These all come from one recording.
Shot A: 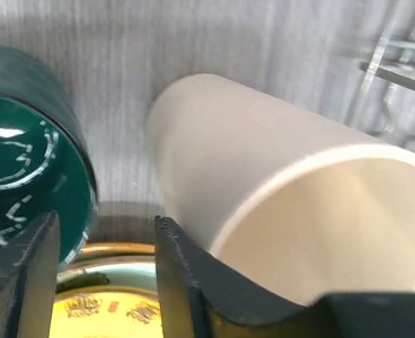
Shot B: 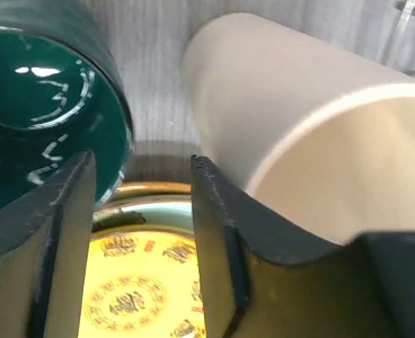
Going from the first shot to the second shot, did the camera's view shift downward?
Yes.
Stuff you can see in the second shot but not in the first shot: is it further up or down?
Down.
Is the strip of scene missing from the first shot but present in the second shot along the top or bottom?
Bottom.
